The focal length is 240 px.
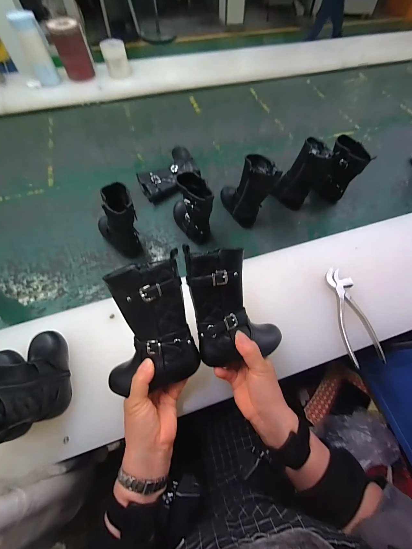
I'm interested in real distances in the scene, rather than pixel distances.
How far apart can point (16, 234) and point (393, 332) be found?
2.953 ft

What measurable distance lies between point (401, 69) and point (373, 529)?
1793mm

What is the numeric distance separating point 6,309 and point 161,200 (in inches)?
17.16

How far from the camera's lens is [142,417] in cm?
30.0

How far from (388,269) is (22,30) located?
1.299 m

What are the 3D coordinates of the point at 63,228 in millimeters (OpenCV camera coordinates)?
(-375, -121, 644)

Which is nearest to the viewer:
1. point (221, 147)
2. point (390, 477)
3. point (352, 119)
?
point (390, 477)

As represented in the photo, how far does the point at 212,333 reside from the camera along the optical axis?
0.334 metres

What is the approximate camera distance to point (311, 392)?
2.094 feet

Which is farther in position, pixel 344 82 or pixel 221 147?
pixel 344 82

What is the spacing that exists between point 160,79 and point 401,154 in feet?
3.143

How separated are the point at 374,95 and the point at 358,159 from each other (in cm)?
86.0

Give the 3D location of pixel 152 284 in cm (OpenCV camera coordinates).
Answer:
(-6.6, 1.2, 30.2)

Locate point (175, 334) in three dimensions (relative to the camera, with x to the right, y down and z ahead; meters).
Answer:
(-0.041, 0.081, 0.326)

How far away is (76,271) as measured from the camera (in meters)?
0.574

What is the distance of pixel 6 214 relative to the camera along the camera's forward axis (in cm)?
67.0

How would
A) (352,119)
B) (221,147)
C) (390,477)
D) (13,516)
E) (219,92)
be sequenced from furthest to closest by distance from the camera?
(219,92) → (352,119) → (221,147) → (390,477) → (13,516)

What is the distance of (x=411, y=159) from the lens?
767 mm

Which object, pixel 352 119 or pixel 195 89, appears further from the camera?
pixel 195 89

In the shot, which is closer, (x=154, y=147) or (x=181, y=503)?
(x=181, y=503)

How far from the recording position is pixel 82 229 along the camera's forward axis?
25.14 inches

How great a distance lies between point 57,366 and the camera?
38.5cm

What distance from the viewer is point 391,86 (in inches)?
42.04
